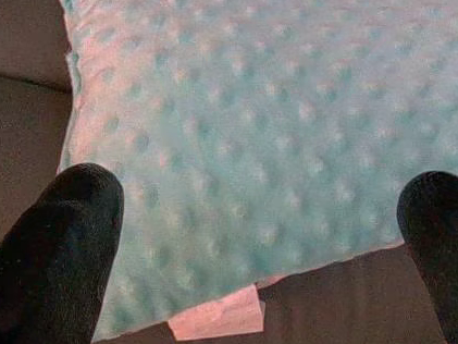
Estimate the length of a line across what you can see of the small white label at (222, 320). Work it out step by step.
Physical size ≈ 5.0 cm
Edge pixels: (175, 338), (263, 305)
Size in pixels = √((263 - 175)² + (338 - 305)²) = 94 px
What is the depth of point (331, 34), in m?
0.234
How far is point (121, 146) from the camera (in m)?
0.195
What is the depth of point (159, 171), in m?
0.190
